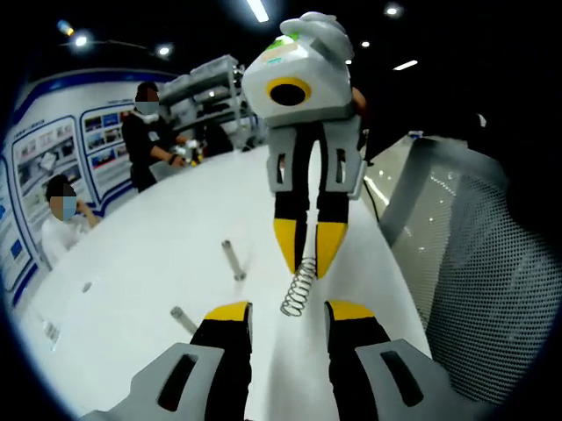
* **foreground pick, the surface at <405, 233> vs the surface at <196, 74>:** the surface at <405, 233>
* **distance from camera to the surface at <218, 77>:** 176.6 cm
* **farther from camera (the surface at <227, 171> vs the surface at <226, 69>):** the surface at <226, 69>
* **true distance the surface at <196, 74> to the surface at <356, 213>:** 259.2 cm
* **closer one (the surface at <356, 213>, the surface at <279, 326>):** the surface at <279, 326>
